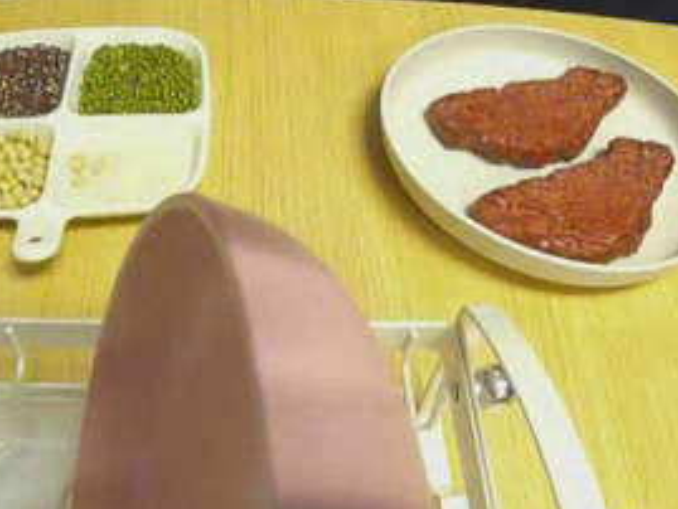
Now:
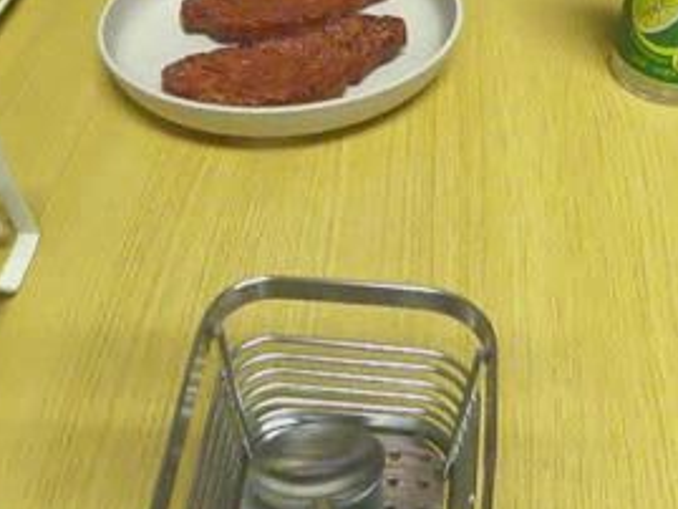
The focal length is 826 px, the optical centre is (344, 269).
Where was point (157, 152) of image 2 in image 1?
[506, 304]
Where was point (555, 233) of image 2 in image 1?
out of view
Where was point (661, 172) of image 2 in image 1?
out of view
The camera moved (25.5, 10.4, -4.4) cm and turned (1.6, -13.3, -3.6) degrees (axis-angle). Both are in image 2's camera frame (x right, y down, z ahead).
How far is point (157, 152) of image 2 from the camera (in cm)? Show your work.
In image 1: (506, 304)
Lens distortion: too large to triangulate
Depth by eye ≈ 40.3 cm
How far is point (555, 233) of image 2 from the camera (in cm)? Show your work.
In image 1: out of view, so can't triangulate
Depth by eye ≈ 36.4 cm
